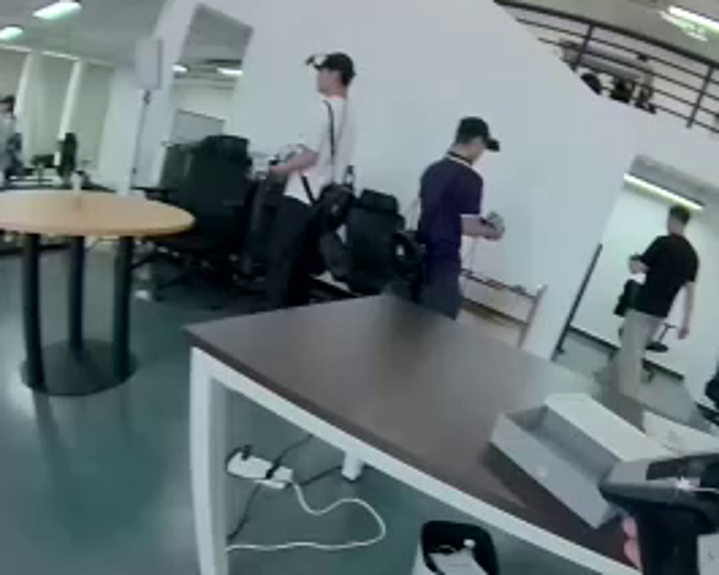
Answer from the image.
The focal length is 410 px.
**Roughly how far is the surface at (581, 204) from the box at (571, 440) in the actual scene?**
2.72 m.

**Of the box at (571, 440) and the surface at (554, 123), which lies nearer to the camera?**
The box at (571, 440).

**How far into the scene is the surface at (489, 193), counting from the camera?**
3.12 m.

